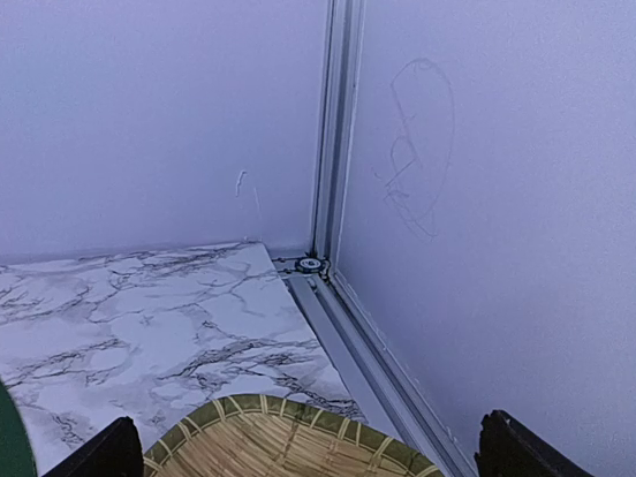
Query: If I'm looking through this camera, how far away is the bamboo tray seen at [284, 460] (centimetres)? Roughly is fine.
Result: 21 centimetres
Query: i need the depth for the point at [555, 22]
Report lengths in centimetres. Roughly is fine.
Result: 18 centimetres
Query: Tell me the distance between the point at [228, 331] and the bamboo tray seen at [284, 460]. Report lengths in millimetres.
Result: 158 millimetres
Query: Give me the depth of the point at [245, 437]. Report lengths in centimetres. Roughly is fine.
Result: 21 centimetres
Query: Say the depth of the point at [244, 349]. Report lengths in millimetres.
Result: 325 millimetres
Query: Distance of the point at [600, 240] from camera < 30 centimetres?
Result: yes
